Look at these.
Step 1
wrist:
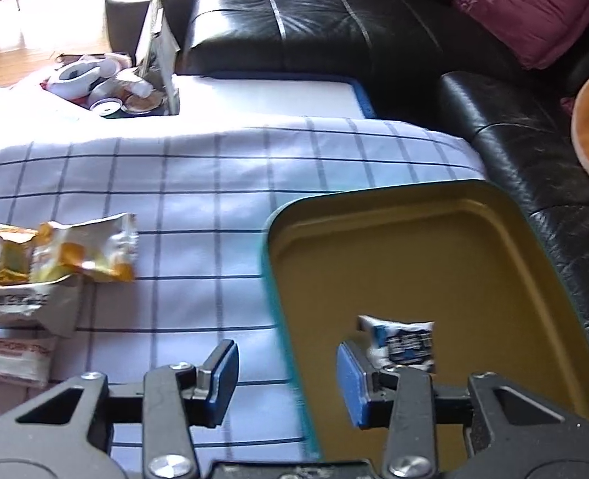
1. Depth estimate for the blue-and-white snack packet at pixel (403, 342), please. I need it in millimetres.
222 mm.
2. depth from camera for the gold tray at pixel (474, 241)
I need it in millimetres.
298 mm.
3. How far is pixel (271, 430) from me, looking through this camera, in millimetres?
207 mm.
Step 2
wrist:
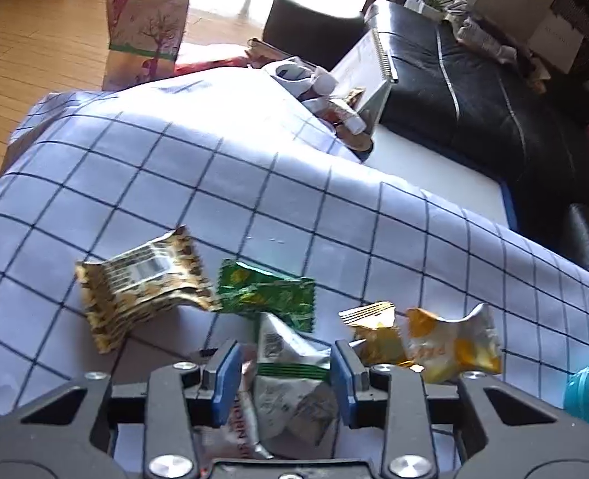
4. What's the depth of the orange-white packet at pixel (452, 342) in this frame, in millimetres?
239 mm.
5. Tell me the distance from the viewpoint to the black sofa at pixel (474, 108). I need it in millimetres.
1079 mm.
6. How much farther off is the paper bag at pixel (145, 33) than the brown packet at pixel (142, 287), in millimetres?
402 mm.
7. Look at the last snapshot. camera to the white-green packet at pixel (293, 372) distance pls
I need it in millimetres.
190 mm.
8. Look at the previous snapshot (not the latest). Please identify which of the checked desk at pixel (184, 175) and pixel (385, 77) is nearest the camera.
The checked desk at pixel (184, 175).
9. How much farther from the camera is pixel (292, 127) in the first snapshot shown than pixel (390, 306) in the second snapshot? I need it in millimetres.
99 mm.
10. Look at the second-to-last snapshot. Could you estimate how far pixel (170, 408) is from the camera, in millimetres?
78 mm.
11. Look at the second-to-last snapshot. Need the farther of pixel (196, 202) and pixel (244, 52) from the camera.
Pixel (244, 52).
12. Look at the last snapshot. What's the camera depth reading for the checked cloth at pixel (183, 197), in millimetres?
258 mm.
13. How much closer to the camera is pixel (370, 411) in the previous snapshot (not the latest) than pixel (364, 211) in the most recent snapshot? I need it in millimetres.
197 mm.
